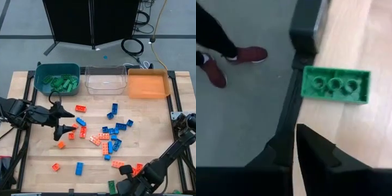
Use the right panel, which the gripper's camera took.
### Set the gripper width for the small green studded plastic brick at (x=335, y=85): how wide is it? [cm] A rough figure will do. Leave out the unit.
3

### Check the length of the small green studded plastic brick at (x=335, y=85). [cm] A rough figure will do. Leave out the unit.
6

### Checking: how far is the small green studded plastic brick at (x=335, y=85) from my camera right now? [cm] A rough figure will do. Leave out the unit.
18

